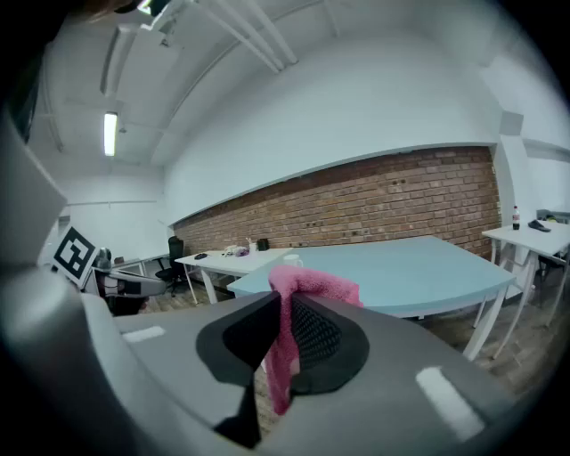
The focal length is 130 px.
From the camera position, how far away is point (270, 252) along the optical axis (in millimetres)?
1226

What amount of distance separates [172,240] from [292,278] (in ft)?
11.408

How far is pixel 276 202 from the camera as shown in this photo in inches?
51.20

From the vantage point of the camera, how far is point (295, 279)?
104 millimetres

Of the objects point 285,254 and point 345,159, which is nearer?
point 345,159

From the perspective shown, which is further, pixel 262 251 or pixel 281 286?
pixel 262 251

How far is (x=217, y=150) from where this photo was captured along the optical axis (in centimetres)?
152.9

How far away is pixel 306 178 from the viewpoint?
1.110 metres

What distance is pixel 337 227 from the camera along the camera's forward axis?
3.387 feet

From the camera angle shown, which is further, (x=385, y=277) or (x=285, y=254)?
(x=285, y=254)

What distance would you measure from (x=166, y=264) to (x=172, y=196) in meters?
1.637

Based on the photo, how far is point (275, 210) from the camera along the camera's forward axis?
1.315 meters

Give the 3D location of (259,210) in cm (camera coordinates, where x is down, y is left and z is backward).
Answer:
(-17.6, 30.4, -142.5)

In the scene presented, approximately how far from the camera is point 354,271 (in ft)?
1.798

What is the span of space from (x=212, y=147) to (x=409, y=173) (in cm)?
220.8

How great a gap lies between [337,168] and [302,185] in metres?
0.321

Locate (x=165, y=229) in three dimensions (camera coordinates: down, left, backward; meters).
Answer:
(0.063, 3.354, -2.959)

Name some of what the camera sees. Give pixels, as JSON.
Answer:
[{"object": "small white mug", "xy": [291, 261]}, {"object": "cloth", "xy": [286, 329]}]
